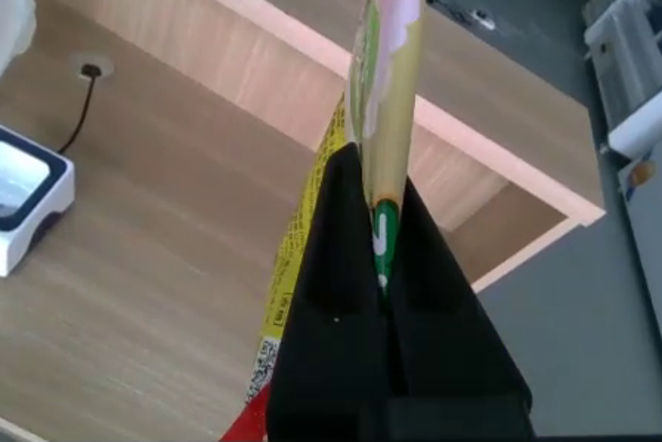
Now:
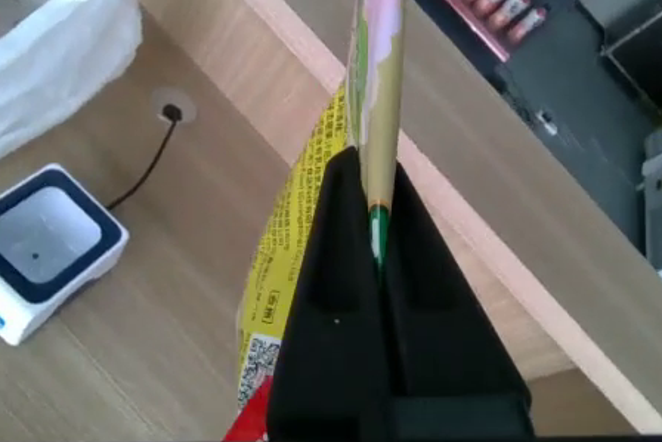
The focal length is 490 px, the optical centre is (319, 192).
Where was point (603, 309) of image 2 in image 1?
[484, 110]
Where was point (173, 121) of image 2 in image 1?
[92, 78]
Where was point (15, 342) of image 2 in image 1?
[4, 273]
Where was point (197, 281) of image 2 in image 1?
[152, 200]
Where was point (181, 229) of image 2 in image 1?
[126, 163]
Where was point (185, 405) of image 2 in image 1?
[169, 295]
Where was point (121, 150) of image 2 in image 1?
[52, 110]
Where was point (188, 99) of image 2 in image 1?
[104, 58]
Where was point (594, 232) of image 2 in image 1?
[471, 56]
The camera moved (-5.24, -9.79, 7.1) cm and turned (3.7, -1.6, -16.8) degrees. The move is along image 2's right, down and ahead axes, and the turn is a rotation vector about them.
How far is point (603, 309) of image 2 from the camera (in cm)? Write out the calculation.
Same point in image 1: (484, 110)
Lens distortion: small
Corrected for the turn = (484, 110) rotated by (-3.7, 1.6, 16.8) degrees = (510, 194)
Shift in y = 194 - 309 = -115 px
Pixels from centre = 194 - 192 = 2 px
Depth = (focal length * move down - pixels from centre * move ahead) / shift = (490 * (-9.79) - 2 * 7.1) / (-115) = (-4797.1 - 14.2) / (-115) = -4811.3 / (-115) = 41.8 cm
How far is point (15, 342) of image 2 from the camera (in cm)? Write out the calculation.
Same point in image 1: (4, 273)
Lens distortion: small
Corrected for the turn = (4, 273) rotated by (-3.7, 1.6, 16.8) degrees = (7, 212)
Shift in y = 212 - 342 = -130 px
Pixels from centre = 212 - 192 = 20 px
Depth = (focal length * move down - pixels from centre * move ahead) / shift = (490 * (-9.79) - 20 * 7.1) / (-130) = (-4797.1 - 142) / (-130) = -4939.1 / (-130) = 38.0 cm
